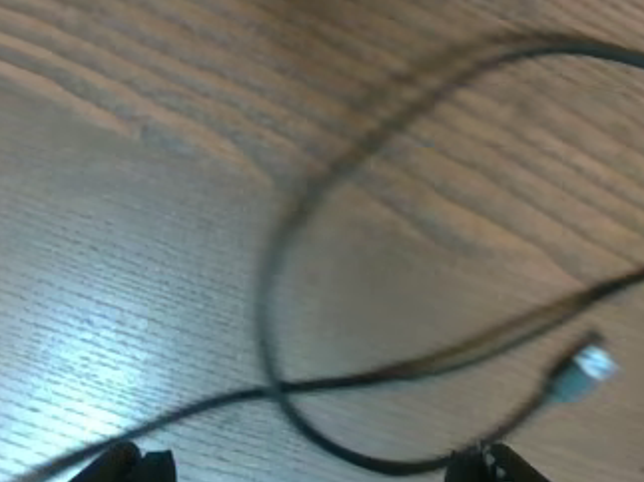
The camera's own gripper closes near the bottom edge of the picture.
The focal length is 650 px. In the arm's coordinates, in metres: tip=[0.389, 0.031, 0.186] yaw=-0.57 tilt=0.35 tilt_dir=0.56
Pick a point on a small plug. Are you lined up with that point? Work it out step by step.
Small plug: pixel (589, 367)
Going straight down, the gripper lands at: (241, 267)
Offset right in the picture ≈ 0.169 m
Offset up in the picture ≈ -0.053 m
Picture right, in the arm's axes = (cos(yaw), sin(yaw)) = (cos(-0.57), sin(-0.57)) = (0.842, -0.540)
Picture up, in the arm's axes = (-sin(yaw), cos(yaw)) = (0.540, 0.842)
Move = offset right × picture right + offset up × picture up = 0.169 × (0.842, -0.540) + (-0.053) × (0.540, 0.842) = (0.114, -0.136) m
New position = tip + move = (0.389, 0.031) + (0.114, -0.136) = (0.503, -0.105) m
Length of the move = √(0.114² + (-0.136)²) = 0.177 m
Lined up (within 0.02 m)? 0.177 ≥ 0.02, so no
